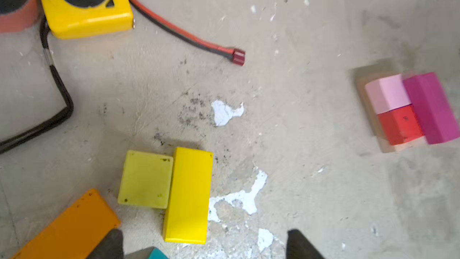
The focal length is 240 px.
Input: If a loop walks image rows from top to bottom, which of the tape measure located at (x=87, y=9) or the yellow brick located at (x=145, y=185) does it hit first?
Output: The tape measure.
Input: Treating the image as a 2D array with row 0 at the bottom, is the yellow brick located at (x=145, y=185) in a higher-numbered row than the tape measure?
Output: No.
Input: From which side should air be blown at the tape measure to move it away from the photo's middle, left or right?
Output: Right.
Input: If this photo were mirrored left to right, would the tape measure end up on the right half?
Output: Yes.
